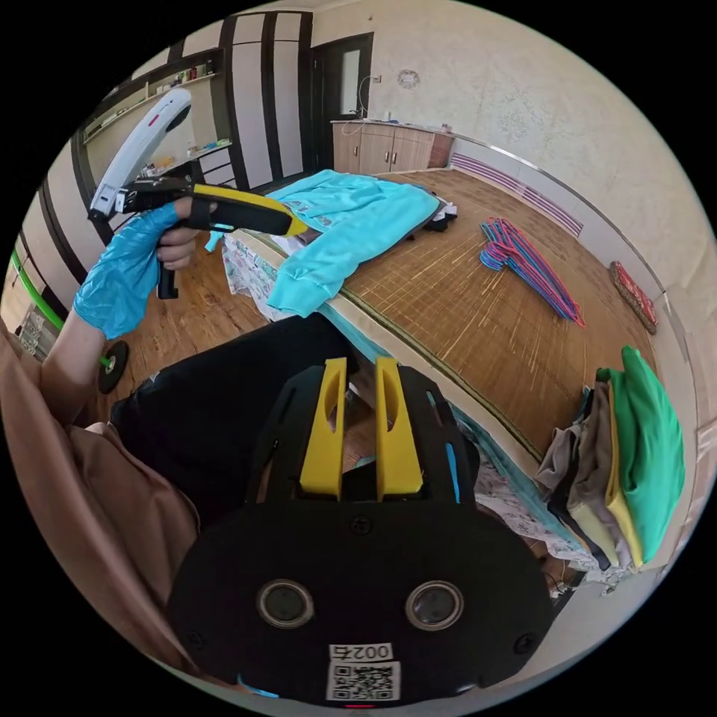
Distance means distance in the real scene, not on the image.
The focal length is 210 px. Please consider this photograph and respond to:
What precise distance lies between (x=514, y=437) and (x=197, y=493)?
0.425 meters

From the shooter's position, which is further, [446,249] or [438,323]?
[446,249]

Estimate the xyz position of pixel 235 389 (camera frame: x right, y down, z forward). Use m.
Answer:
(-0.148, 0.030, 0.220)

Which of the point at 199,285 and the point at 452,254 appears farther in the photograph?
the point at 199,285

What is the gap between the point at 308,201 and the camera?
0.481 metres

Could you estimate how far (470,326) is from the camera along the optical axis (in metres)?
0.351

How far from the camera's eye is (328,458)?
0.067 metres

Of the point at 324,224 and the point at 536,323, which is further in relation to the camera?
the point at 324,224

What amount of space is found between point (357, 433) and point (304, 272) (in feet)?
1.977

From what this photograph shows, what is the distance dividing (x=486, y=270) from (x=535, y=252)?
240mm

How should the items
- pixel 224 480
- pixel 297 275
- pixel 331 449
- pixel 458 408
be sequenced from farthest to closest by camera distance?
pixel 297 275
pixel 458 408
pixel 224 480
pixel 331 449

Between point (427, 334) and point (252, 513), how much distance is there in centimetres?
33.0

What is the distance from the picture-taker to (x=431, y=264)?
432 millimetres

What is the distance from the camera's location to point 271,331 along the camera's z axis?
0.285 m

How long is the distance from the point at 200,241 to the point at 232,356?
6.862 ft

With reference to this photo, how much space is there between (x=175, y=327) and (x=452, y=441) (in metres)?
1.461

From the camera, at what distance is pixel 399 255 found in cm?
43.7

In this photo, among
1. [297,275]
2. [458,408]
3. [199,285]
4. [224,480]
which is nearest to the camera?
[224,480]

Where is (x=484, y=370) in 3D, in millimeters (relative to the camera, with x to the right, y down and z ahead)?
(201, 11, 308)

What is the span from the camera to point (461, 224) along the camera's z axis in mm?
581

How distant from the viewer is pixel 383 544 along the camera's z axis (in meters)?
0.040

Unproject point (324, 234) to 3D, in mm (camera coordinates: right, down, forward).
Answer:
(-80, -279, 400)

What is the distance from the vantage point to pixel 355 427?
2.546 ft
